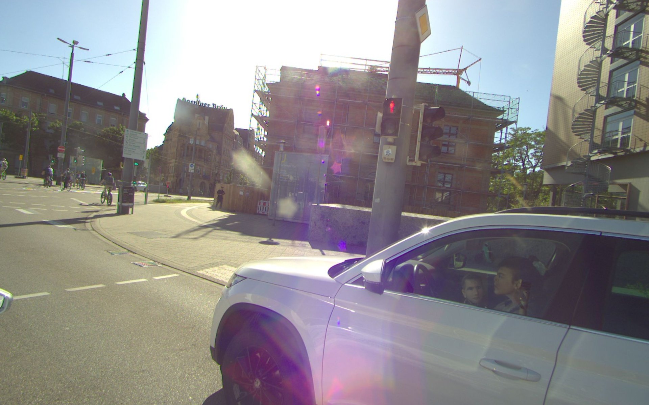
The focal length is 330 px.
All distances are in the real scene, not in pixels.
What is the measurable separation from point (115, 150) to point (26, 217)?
63035 millimetres

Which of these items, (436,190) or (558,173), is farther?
(558,173)

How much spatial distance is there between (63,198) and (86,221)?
10640 millimetres

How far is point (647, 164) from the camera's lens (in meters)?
23.6

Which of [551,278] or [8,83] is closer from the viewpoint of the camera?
[551,278]

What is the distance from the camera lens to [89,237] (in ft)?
29.9

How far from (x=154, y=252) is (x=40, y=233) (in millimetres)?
3513

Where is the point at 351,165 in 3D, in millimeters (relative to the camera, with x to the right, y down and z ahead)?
(2153, -3816, 28713)

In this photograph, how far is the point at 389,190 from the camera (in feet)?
16.2

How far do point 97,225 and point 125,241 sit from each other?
3310mm

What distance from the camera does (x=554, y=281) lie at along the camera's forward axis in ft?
5.45

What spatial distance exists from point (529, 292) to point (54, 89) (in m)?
88.6

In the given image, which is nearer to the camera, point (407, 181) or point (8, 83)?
point (407, 181)

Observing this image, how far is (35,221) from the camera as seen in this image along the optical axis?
1061 cm

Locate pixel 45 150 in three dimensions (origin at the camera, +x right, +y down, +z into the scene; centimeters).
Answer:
(-5090, -1078, 6057)

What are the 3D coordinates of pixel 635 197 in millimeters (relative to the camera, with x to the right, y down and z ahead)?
(22431, -964, 24165)

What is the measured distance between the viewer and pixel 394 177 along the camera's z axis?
4.94m

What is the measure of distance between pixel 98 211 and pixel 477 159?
27804mm

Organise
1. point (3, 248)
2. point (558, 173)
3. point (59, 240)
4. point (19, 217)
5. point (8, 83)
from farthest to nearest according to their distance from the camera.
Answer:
1. point (8, 83)
2. point (558, 173)
3. point (19, 217)
4. point (59, 240)
5. point (3, 248)

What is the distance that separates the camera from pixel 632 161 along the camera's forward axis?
24.7m

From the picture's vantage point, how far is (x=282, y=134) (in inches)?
1165

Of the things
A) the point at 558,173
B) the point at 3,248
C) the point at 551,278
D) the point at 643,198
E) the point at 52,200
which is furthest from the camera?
the point at 558,173

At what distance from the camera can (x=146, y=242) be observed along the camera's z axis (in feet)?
30.2
